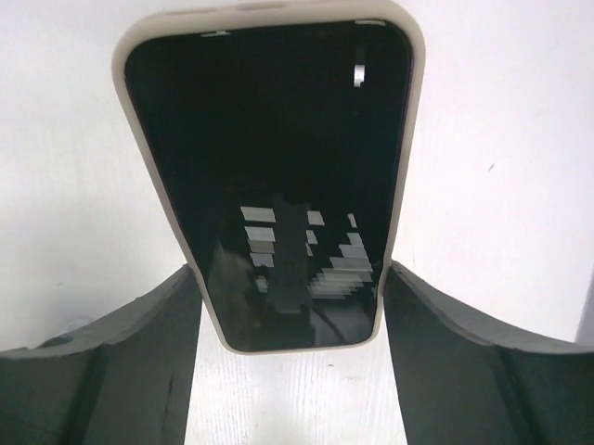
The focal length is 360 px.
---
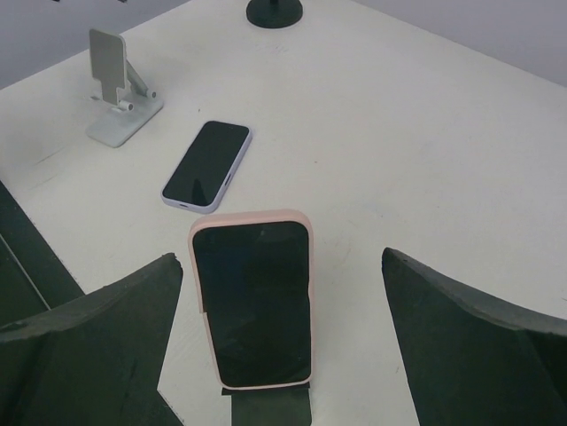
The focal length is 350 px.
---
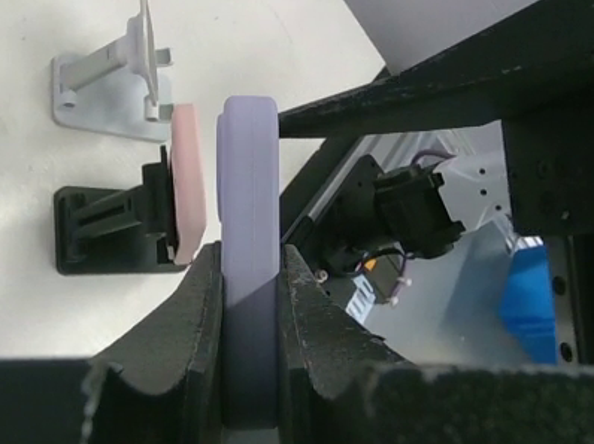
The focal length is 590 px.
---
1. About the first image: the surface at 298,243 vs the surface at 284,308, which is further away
The surface at 284,308
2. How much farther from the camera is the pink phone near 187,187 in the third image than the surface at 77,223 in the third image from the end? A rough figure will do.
71 mm
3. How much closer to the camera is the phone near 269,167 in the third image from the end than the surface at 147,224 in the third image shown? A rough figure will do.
270 mm
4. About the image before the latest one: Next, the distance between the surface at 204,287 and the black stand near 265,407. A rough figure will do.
153 mm
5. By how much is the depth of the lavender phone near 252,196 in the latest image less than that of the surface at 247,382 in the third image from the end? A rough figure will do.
167 mm
